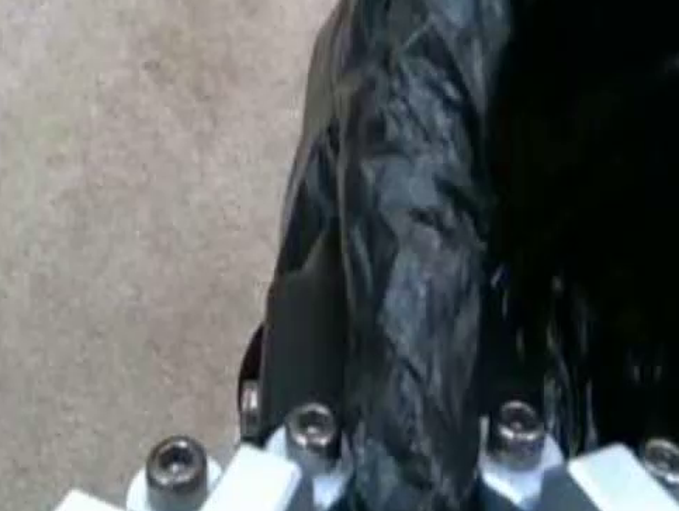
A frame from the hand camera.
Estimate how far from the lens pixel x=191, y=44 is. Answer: 51.5cm
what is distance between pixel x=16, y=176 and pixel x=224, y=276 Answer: 14.8cm
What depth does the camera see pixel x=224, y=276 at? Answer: 44.6cm
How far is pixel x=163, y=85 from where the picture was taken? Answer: 49.6cm
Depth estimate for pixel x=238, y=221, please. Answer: 46.4cm
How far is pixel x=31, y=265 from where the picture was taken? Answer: 42.4cm
